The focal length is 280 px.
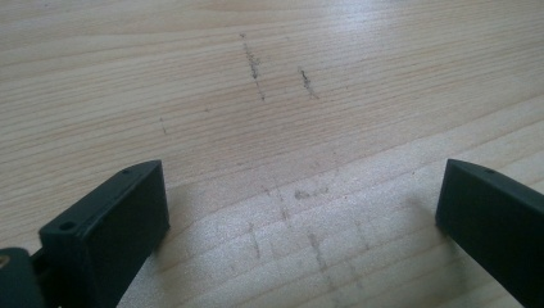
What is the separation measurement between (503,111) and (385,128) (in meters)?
0.052

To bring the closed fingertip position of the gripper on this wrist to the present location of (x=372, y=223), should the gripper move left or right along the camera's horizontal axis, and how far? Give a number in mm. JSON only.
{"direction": "right", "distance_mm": 24}

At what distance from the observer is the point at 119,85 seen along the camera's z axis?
12.3cm

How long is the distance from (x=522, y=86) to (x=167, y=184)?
0.156m

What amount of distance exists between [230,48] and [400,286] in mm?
120

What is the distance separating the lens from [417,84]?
0.402 ft

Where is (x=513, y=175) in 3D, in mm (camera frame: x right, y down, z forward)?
(91, 8, 103)

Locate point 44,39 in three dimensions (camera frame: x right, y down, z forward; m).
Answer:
(-0.113, -0.056, 0.136)

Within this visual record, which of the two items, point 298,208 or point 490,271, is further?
point 298,208

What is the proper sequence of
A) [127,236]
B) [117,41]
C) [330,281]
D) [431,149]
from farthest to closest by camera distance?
[117,41]
[431,149]
[330,281]
[127,236]

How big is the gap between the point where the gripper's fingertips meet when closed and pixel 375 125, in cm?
3.7

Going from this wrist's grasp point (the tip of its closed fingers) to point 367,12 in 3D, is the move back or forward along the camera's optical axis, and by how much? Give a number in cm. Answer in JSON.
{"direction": "forward", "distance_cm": 3.1}

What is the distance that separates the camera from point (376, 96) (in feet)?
0.393

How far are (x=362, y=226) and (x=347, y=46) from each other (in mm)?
85

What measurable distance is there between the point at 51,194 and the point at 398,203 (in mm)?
126

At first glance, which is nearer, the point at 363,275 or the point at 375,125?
the point at 363,275

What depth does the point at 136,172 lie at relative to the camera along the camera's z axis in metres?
0.077

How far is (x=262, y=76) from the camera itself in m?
0.125

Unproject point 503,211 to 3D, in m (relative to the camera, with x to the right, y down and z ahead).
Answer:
(0.052, 0.013, 0.061)

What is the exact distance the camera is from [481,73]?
0.125 m

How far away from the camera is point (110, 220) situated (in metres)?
0.061

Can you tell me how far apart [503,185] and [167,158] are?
0.342 ft

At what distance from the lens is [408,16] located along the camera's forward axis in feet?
0.466

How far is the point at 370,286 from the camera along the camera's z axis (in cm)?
8.7

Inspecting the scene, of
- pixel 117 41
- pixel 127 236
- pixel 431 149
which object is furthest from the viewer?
pixel 117 41

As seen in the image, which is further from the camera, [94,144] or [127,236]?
[94,144]

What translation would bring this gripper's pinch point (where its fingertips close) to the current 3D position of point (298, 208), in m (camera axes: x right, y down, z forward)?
(-0.001, 0.013, -0.014)
